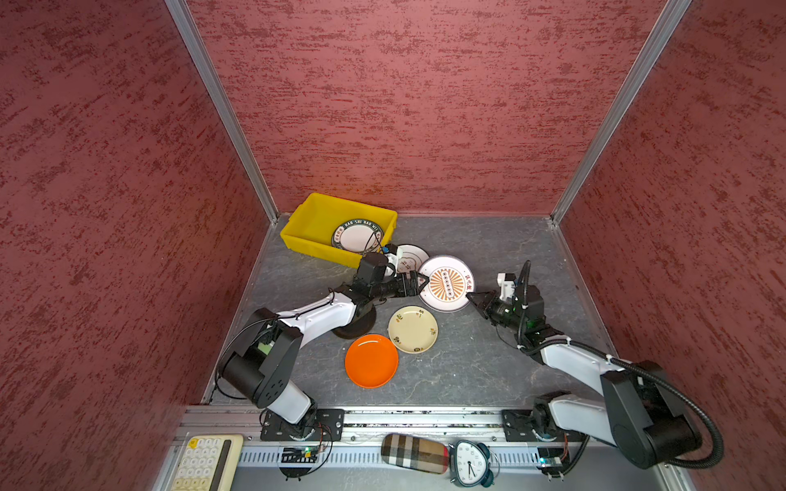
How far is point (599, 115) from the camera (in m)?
0.961
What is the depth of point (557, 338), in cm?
62.6
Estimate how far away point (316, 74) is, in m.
0.853
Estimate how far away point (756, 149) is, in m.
0.572
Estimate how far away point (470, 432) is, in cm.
74.7
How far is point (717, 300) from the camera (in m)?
0.639
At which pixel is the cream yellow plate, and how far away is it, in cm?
(412, 329), 91.7 cm
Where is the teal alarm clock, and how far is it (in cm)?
(473, 463), 66.9 cm
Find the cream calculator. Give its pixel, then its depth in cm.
(208, 462), 68.1 cm
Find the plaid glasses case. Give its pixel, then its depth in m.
(405, 451), 0.685 m
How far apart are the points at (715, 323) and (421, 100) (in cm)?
90.5
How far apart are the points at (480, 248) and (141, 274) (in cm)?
100.3
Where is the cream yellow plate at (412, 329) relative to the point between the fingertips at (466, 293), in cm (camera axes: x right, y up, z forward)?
-15.9, -11.5, 3.6
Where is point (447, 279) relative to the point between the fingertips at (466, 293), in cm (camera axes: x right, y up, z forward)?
-5.3, 4.0, 2.5
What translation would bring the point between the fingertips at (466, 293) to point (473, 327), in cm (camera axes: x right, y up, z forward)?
3.0, -11.4, 5.1
